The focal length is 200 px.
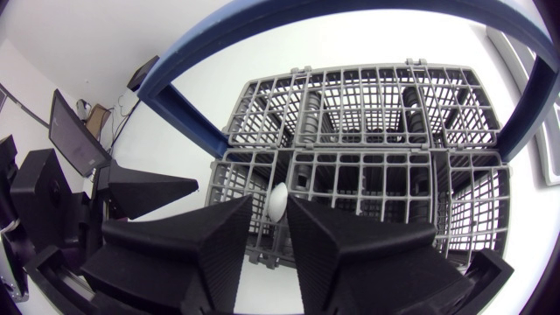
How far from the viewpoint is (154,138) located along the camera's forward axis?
18.85 inches

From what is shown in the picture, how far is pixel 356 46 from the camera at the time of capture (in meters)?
0.305

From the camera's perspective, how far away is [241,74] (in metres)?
0.411

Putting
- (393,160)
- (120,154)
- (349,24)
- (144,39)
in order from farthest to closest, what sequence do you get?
(144,39), (120,154), (349,24), (393,160)

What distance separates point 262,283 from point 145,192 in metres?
0.175

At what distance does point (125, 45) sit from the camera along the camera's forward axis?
717 millimetres

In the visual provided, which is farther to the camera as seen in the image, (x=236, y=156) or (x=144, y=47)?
(x=144, y=47)

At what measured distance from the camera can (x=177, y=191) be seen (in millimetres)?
152

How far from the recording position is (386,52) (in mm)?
272

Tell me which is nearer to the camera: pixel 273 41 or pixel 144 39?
pixel 273 41

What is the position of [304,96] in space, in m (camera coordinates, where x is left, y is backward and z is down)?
(-0.025, -0.152, -0.040)

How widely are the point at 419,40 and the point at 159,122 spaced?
656 millimetres

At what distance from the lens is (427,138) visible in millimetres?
98

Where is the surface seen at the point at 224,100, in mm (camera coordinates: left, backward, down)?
(98, -396, -98)

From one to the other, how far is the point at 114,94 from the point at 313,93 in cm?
166.9

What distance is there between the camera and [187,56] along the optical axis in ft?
0.210

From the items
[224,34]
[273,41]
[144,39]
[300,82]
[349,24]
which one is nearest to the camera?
[224,34]

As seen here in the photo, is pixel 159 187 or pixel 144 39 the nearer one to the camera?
pixel 159 187

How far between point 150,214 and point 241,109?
34.4cm

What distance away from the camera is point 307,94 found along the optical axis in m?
0.153

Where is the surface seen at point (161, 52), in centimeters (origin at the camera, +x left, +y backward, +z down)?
(53.6, -77.9, -45.9)

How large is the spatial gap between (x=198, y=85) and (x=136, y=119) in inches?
14.52

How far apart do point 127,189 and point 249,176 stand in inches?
4.04
